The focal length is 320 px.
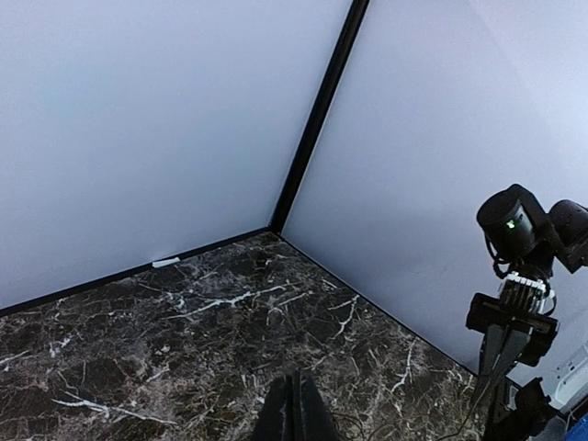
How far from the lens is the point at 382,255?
0.757 metres

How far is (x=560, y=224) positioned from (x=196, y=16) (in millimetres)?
573

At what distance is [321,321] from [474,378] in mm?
394

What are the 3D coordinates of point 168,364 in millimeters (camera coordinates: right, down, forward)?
(-174, 210, 412)

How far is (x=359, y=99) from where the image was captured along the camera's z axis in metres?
0.716

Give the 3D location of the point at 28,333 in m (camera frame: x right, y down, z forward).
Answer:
(-0.386, 0.166, 0.341)

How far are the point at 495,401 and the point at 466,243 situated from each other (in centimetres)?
37.0

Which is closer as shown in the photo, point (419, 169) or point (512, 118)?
point (512, 118)

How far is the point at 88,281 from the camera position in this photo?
0.498 metres

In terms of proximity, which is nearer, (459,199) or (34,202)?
(34,202)

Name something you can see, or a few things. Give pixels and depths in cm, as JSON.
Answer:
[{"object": "corner post", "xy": [317, 110], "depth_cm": 76.7}, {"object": "white strip", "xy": [165, 263], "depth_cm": 61.2}]

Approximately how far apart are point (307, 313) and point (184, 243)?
30.4 cm

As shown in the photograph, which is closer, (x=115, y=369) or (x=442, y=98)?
(x=115, y=369)

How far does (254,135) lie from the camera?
661 mm

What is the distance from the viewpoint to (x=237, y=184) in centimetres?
70.8

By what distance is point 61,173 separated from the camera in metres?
0.369

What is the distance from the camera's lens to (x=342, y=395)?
0.460 metres

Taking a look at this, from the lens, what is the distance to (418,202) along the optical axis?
26.75 inches
